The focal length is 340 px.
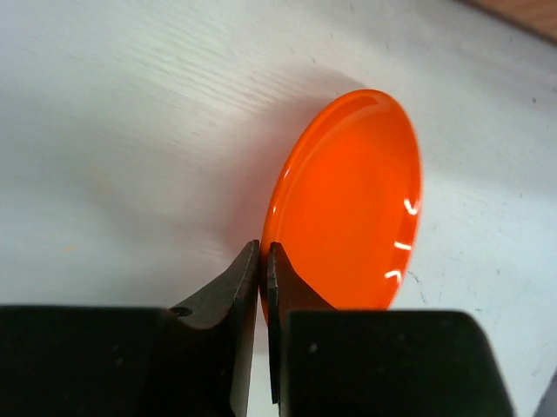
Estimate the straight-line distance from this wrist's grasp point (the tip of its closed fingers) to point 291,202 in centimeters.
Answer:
4.1

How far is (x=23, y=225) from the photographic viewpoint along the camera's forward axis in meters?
0.17

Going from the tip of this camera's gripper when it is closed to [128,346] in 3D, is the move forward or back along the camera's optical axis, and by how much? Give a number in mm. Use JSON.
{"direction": "back", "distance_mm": 112}

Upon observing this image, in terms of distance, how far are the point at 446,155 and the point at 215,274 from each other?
0.18 meters

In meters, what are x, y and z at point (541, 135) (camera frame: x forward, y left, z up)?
(0.266, -0.207, 0.062)

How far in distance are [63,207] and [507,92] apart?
0.975 feet

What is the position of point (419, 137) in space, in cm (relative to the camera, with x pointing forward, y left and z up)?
(23.0, -9.6, 5.2)

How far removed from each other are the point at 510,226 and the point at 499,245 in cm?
1.8

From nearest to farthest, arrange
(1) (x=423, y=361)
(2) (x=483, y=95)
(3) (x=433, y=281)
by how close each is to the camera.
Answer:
(1) (x=423, y=361), (2) (x=483, y=95), (3) (x=433, y=281)

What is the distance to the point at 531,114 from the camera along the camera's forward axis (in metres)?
0.26

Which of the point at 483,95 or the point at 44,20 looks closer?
the point at 44,20

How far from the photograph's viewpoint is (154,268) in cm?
19.4

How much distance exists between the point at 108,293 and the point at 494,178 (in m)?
0.28

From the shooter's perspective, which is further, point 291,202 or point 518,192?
point 518,192

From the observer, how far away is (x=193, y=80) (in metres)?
0.18

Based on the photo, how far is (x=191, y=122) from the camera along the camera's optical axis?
181 millimetres

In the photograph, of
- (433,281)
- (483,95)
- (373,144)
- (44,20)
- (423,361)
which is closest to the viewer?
(423,361)

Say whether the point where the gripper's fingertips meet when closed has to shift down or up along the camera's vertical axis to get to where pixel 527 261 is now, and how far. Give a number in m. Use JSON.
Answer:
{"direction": "down", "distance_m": 0.026}

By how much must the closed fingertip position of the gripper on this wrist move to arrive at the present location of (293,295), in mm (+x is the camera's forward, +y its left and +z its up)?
(-61, -10, -5)

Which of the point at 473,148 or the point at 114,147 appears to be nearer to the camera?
the point at 114,147

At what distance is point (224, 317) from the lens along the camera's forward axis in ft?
0.24

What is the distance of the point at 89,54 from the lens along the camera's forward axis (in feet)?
0.52

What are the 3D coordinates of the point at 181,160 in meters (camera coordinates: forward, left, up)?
(0.183, 0.052, 0.029)

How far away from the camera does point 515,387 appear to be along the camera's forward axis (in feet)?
0.10

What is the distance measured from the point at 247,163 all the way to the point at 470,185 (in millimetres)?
173

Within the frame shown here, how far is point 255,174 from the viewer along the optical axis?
0.653ft

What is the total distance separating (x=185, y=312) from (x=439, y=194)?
22.4cm
